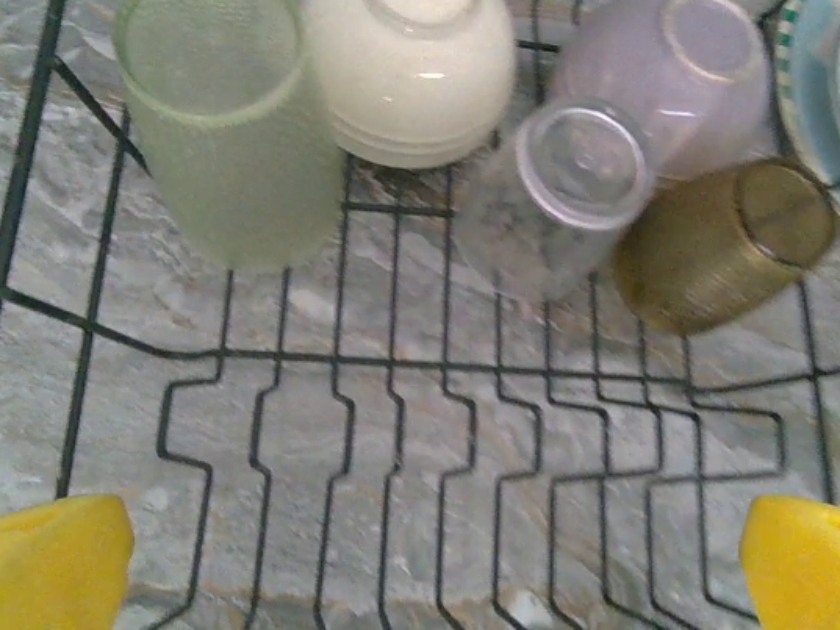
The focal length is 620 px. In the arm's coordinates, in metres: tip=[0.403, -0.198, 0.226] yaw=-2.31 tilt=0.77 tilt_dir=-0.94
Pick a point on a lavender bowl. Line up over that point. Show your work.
Lavender bowl: pixel (662, 80)
Where the gripper would land: (355, 507)
Error right in the picture ≈ 0.129 m
Error up in the picture ≈ 0.187 m
Picture right, in the arm's axes = (cos(yaw), sin(yaw)) = (cos(-2.31), sin(-2.31)) = (-0.674, -0.739)
Picture up, in the arm's axes = (-sin(yaw), cos(yaw)) = (0.739, -0.674)
Move = error right × picture right + error up × picture up = 0.129 × (-0.674, -0.739) + 0.187 × (0.739, -0.674) = (0.051, -0.221) m
New position = tip + move = (0.403, -0.198) + (0.051, -0.221) = (0.454, -0.419) m
Distance to move = √(0.051² + (-0.221)²) = 0.227 m
Lined up already (within 0.02 m)? 0.227 ≥ 0.02, so no
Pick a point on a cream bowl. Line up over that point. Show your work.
Cream bowl: pixel (412, 49)
Where the gripper would land: (355, 507)
Error right in the picture ≈ 0.013 m
Error up in the picture ≈ 0.186 m
Picture right, in the arm's axes = (cos(yaw), sin(yaw)) = (cos(-2.31), sin(-2.31)) = (-0.674, -0.739)
Picture up, in the arm's axes = (-sin(yaw), cos(yaw)) = (0.739, -0.674)
Move = error right × picture right + error up × picture up = 0.013 × (-0.674, -0.739) + 0.186 × (0.739, -0.674) = (0.129, -0.135) m
New position = tip + move = (0.403, -0.198) + (0.129, -0.135) = (0.532, -0.333) m
Distance to move = √(0.129² + (-0.135)²) = 0.187 m
Lined up already (within 0.02 m)? 0.187 ≥ 0.02, so no
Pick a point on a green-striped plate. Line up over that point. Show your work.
Green-striped plate: pixel (817, 80)
Where the gripper would land: (355, 507)
Error right in the picture ≈ 0.278 m
Error up in the picture ≈ 0.251 m
Picture right, in the arm's axes = (cos(yaw), sin(yaw)) = (cos(-2.31), sin(-2.31)) = (-0.674, -0.739)
Picture up, in the arm's axes = (-sin(yaw), cos(yaw)) = (0.739, -0.674)
Move = error right × picture right + error up × picture up = 0.278 × (-0.674, -0.739) + 0.251 × (0.739, -0.674) = (-0.002, -0.375) m
New position = tip + move = (0.403, -0.198) + (-0.002, -0.375) = (0.401, -0.573) m
Distance to move = √((-0.002)² + (-0.375)²) = 0.375 m
Lined up already (within 0.02 m)? 0.375 ≥ 0.02, so no
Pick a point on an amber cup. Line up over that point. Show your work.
Amber cup: pixel (726, 244)
Where the gripper would land: (355, 507)
Error right in the picture ≈ 0.142 m
Error up in the picture ≈ 0.102 m
Picture right, in the arm's axes = (cos(yaw), sin(yaw)) = (cos(-2.31), sin(-2.31)) = (-0.674, -0.739)
Picture up, in the arm's axes = (-sin(yaw), cos(yaw)) = (0.739, -0.674)
Move = error right × picture right + error up × picture up = 0.142 × (-0.674, -0.739) + 0.102 × (0.739, -0.674) = (-0.020, -0.174) m
New position = tip + move = (0.403, -0.198) + (-0.020, -0.174) = (0.383, -0.372) m
Distance to move = √((-0.020)² + (-0.174)²) = 0.175 m
Lined up already (within 0.02 m)? 0.175 ≥ 0.02, so no
